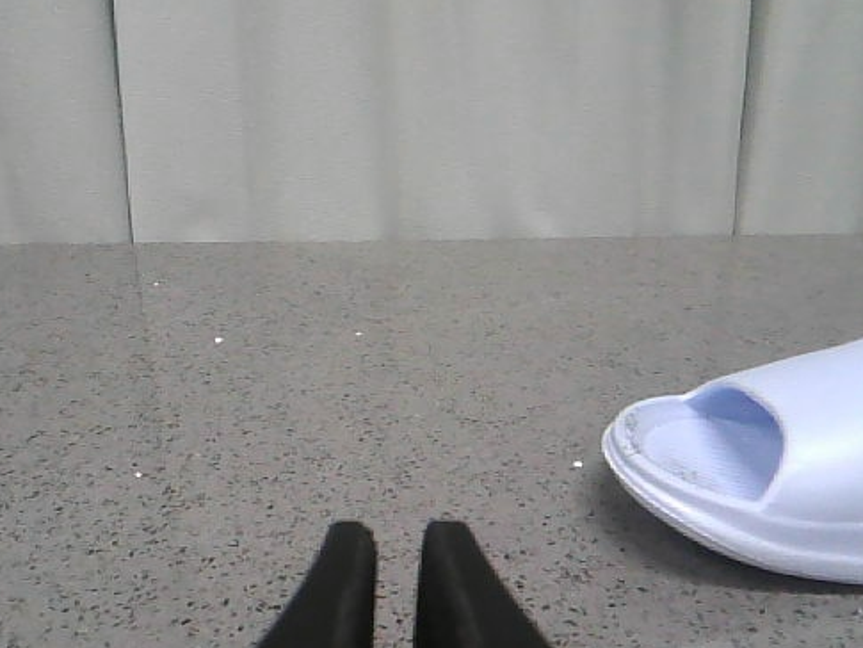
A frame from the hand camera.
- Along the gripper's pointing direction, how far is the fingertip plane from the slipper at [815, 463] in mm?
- 128 mm
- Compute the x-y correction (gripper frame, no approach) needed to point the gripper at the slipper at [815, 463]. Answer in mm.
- 123 mm to the right; 53 mm down
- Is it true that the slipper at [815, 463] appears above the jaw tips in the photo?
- yes
